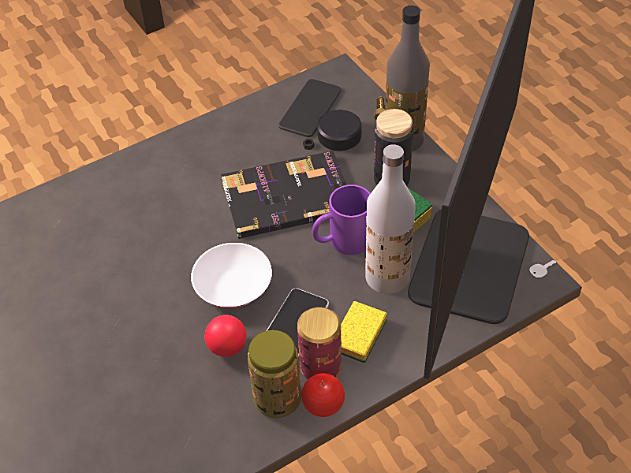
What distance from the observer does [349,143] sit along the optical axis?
1853 mm

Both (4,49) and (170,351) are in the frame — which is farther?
(4,49)

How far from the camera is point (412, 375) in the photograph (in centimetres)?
154.6

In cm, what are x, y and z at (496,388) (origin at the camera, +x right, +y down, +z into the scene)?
(45.8, 38.4, 247.7)

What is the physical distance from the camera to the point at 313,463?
2.359 meters

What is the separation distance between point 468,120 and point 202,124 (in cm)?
137.9

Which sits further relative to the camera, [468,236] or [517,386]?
[517,386]

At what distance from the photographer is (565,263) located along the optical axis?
2.724m

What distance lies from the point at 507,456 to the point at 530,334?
366mm

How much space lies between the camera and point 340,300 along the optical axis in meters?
1.643

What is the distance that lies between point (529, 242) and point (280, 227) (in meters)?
0.439

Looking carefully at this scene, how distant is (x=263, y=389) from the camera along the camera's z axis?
4.718 feet

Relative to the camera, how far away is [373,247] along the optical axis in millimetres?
1573

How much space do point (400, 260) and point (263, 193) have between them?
1.067ft

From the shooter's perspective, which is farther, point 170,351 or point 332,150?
point 332,150

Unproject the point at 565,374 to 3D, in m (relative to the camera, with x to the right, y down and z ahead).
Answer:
(0.639, 0.353, 2.496)

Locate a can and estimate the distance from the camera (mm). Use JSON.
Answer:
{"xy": [339, 130], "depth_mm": 1854}

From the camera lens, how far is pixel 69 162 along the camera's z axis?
3031 millimetres
